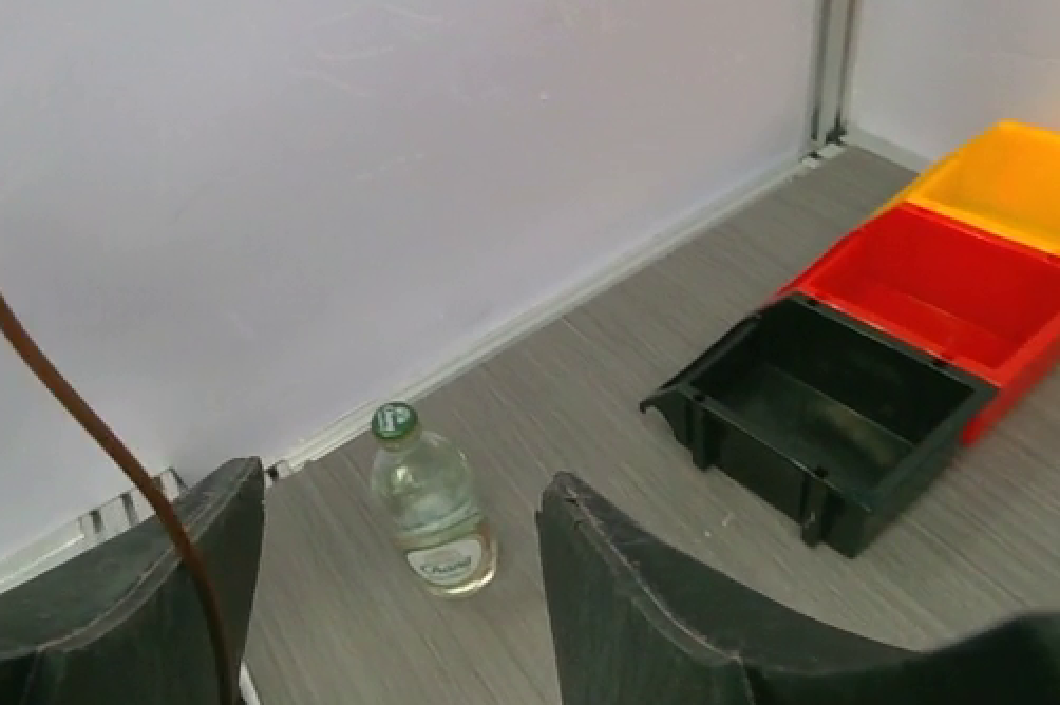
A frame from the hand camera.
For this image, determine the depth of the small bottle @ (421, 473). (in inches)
19.4 inches
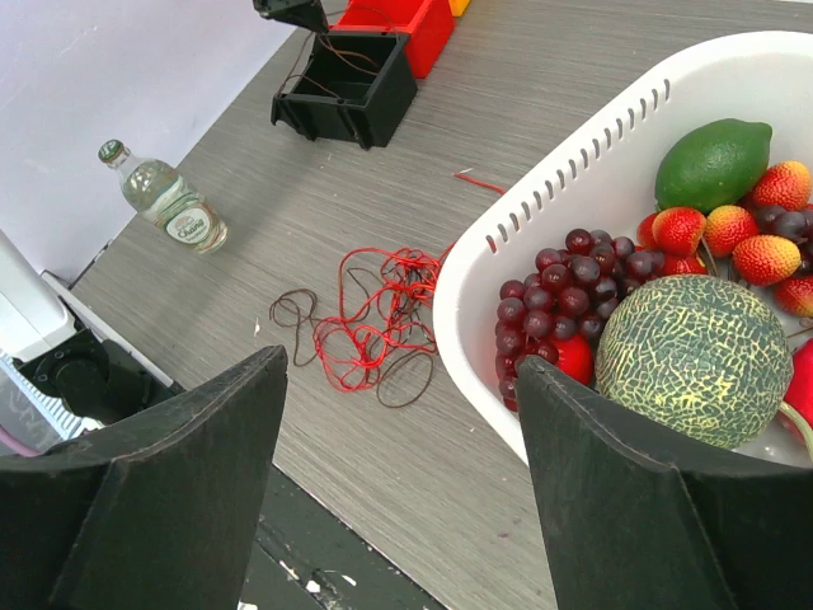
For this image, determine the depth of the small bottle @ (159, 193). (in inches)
21.4 inches
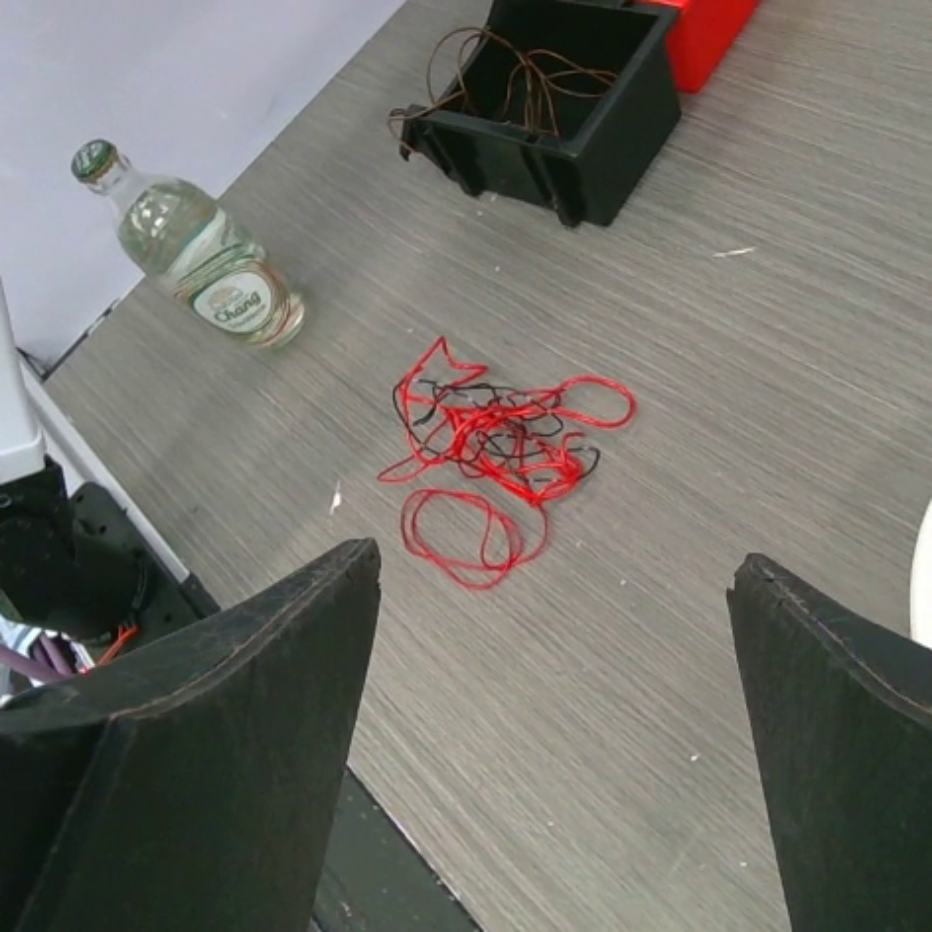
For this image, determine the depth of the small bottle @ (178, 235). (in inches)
18.4 inches
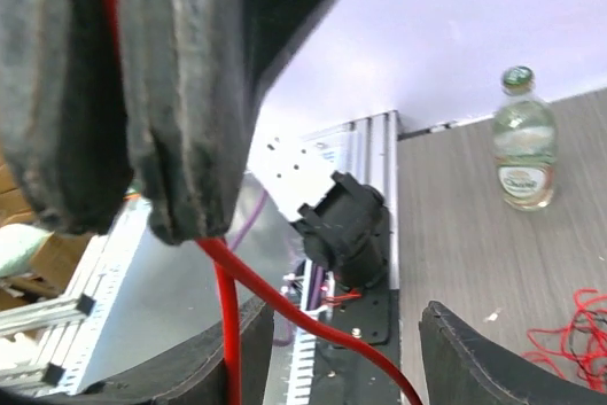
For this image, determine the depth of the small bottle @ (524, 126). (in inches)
17.5 inches
